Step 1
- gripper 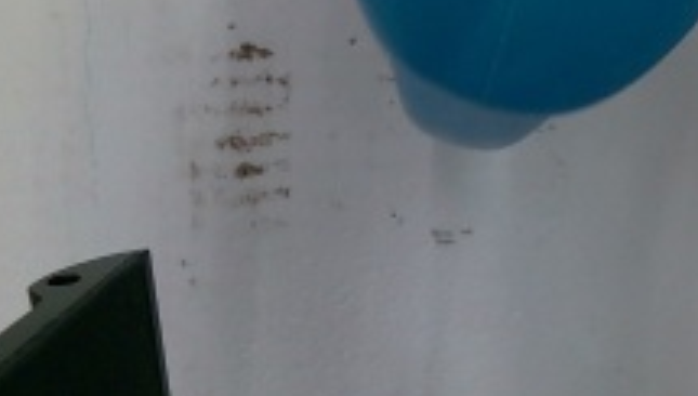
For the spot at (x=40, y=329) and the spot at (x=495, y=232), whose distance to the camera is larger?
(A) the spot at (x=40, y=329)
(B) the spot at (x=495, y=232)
(B)
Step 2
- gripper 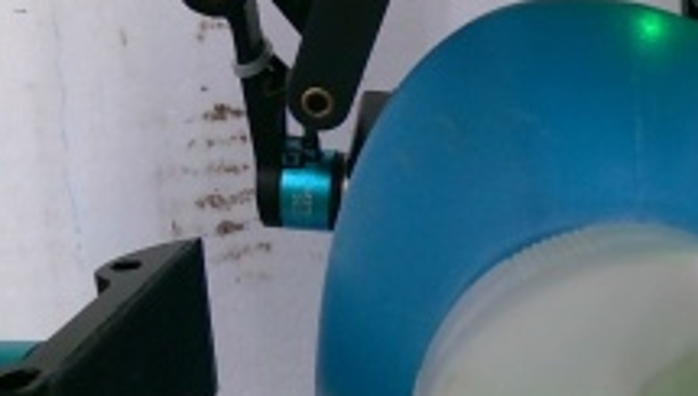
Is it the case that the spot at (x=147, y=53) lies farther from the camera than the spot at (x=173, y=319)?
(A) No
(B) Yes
(B)
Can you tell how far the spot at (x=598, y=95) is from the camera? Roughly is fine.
2 in.
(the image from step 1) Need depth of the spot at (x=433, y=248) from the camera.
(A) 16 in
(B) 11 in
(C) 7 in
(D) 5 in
(B)
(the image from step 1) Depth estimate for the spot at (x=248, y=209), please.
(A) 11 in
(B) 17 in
(A)
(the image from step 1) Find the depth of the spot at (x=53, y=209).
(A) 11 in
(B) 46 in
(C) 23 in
(A)
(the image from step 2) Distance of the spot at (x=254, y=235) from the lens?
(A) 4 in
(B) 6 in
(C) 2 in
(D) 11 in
(D)
